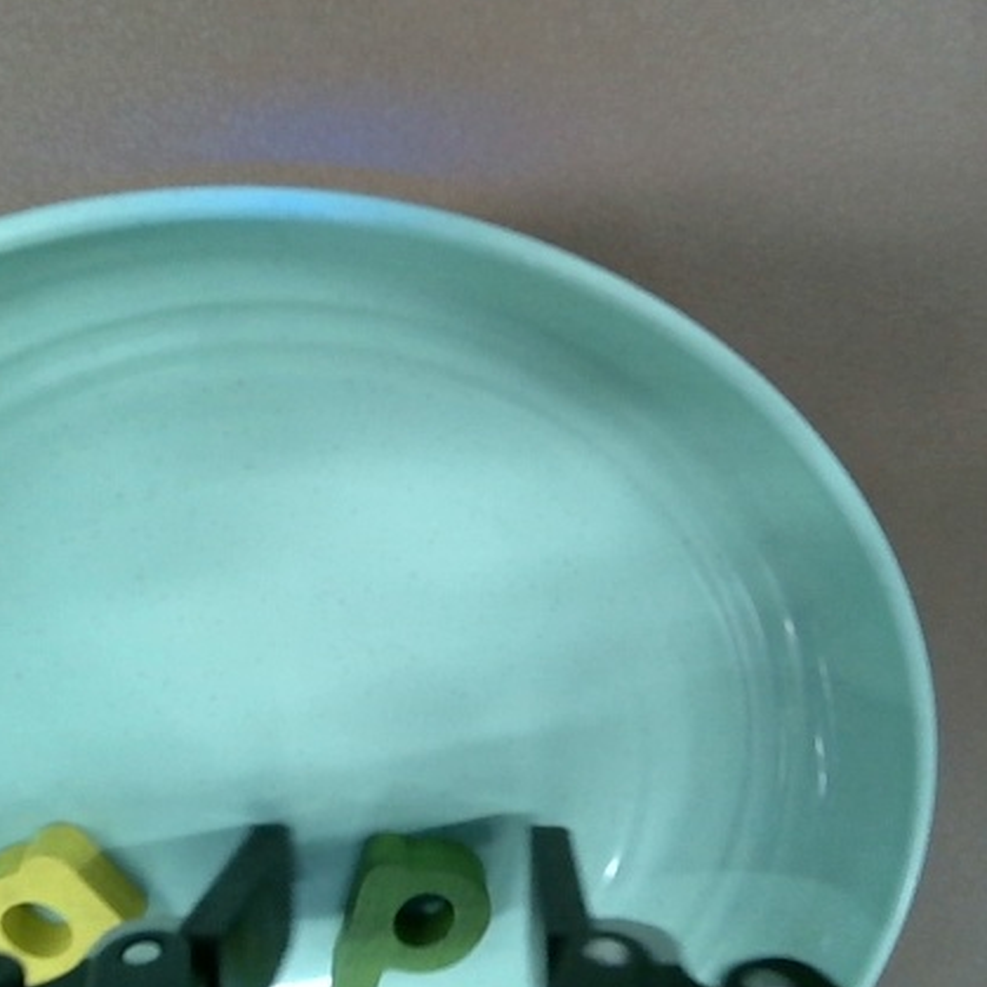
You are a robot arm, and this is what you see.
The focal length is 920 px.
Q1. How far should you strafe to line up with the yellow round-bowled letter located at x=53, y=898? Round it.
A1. left: 6cm

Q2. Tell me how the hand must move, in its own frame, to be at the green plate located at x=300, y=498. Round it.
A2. left: 1cm, up: 7cm and back: 2cm

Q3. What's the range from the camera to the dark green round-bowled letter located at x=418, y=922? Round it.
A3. 16cm

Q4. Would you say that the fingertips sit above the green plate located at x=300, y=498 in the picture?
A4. no

